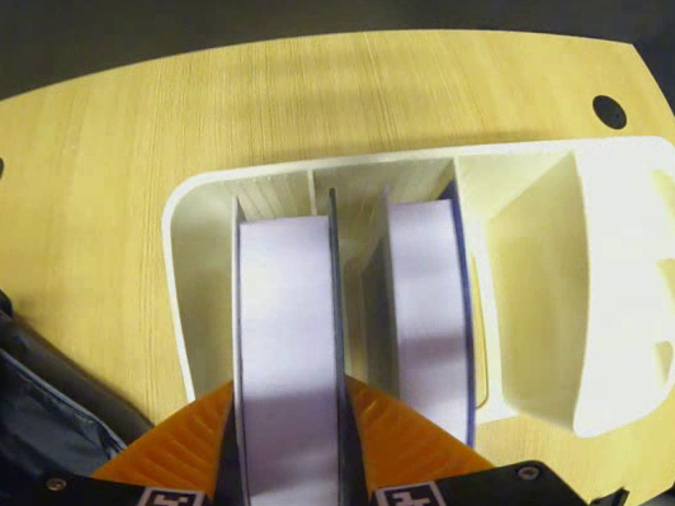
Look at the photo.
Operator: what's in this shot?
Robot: A gripper with orange fingers holds a thick book over a white divided holder on a light wood table, with another thick book standing in the holder.
Operator: Who's farther from the camera here, the book seen at (287, 359) or the wooden table seen at (99, 169)?
Robot: wooden table
Operator: Need the closer of the point seen at (613, 258) and the surface at (524, 265) to the camera.
Robot: point seen at (613, 258)
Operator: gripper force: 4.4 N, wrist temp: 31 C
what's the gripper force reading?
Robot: The gripper force is 4.4 N.
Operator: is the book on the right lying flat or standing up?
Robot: standing up
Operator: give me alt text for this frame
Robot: Orange-fingered gripper holding a thick book at a white desk organizer.
